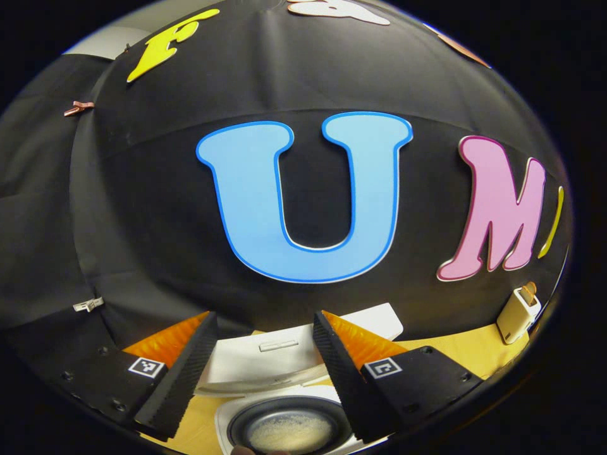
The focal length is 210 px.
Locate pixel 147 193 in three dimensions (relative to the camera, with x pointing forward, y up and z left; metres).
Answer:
(0.342, 0.091, 0.335)

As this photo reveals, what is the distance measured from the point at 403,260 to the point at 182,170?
0.446 meters

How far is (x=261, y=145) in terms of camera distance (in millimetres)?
284

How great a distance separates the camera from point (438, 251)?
317 mm

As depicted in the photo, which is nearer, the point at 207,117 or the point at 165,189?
the point at 207,117

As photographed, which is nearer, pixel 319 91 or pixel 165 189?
pixel 319 91

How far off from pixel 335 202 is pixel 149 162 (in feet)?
1.255

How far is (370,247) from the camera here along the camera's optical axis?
12.99 inches

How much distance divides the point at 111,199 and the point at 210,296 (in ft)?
1.351

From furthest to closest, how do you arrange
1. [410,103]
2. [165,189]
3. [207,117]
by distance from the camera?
[165,189]
[207,117]
[410,103]

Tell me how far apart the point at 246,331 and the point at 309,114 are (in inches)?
25.76

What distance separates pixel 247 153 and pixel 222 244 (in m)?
0.199

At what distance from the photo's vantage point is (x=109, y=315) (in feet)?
1.146

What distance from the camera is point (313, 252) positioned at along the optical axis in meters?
0.343

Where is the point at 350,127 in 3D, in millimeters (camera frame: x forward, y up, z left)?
(260, 165, -76)

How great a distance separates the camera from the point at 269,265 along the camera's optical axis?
14.40 inches

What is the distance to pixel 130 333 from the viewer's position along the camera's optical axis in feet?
1.287

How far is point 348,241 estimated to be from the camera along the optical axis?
0.330 metres

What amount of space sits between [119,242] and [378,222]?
634mm

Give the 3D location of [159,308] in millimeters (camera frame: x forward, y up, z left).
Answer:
(470, -295, 439)

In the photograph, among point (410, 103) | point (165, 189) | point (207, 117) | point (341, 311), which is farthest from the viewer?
point (341, 311)

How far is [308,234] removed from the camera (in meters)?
0.336
